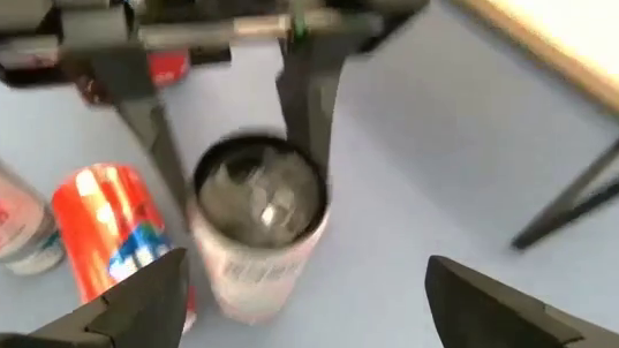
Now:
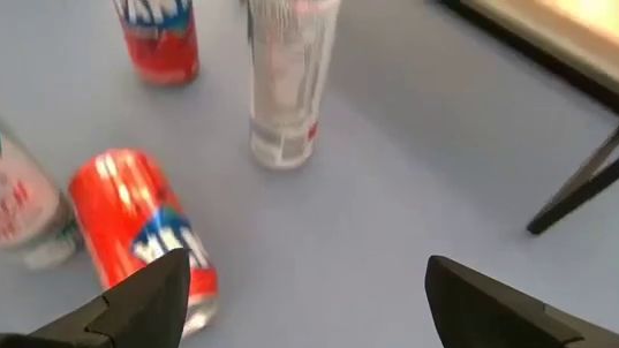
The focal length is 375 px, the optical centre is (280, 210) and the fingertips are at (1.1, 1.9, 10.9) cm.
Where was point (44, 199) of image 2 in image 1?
[26, 216]
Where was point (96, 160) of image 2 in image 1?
[78, 176]
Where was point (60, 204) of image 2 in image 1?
[44, 217]
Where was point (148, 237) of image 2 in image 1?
[125, 252]
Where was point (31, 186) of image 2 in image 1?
[12, 205]
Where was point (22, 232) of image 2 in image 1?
[5, 246]
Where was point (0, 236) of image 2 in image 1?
out of view
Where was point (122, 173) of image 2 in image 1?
[103, 189]
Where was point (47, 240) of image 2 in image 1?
[32, 250]
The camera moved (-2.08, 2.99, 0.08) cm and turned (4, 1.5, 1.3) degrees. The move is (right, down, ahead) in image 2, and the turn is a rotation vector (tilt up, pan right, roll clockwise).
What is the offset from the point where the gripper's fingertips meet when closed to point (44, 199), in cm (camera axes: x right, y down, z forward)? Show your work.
Match in image 1: (26, 216)
Lens distortion: small
With the camera's turn undone = (26, 216) rotated by (-4, -1.5, -1.3) degrees = (11, 249)
Disparity in y = 249 - 199 = 50 px
Pixels from centre = 249 - 210 = 39 px
Depth = (focal length · move down - pixels from centre · move ahead) / disparity = (375 · 2.99 - 39 · 0.08) / 50 = (1121.25 - 3.12) / 50 = 1118.13 / 50 = 22.4 cm
Right of the camera = (x - centre x) · depth / focal length = (44 - 280) · 22.4 / 375 = -14.1 cm
Down from the camera = (y - centre y) · depth / focal length = (199 - 210) · 22.4 / 375 = -0.7 cm
From the fingertips = (right, down, depth) - fingertips = (-14.1, -0.7, 22.4) - (1.1, 1.9, 10.9) = (-15.2, -2.6, 11.5) cm
Between the fingers? no
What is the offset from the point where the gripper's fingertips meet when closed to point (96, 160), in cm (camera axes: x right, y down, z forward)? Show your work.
Match in image 1: (78, 176)
Lens distortion: small
With the camera's turn undone = (78, 176) rotated by (-4, -1.5, -1.3) degrees = (65, 207)
Disparity in y = 207 - 160 = 47 px
Pixels from centre = 207 - 210 = -3 px
Depth = (focal length · move down - pixels from centre · move ahead) / disparity = (375 · 2.99 - (-3) · 0.08) / 47 = (1121.25 - (-0.24)) / 47 = 1121.49 / 47 = 23.9 cm
Right of the camera = (x - centre x) · depth / focal length = (96 - 280) · 23.9 / 375 = -11.7 cm
Down from the camera = (y - centre y) · depth / focal length = (160 - 210) · 23.9 / 375 = -3.2 cm
From the fingertips = (right, down, depth) - fingertips = (-11.7, -3.2, 23.9) - (1.1, 1.9, 10.9) = (-12.8, -5.1, 13.0) cm
Between the fingers? no
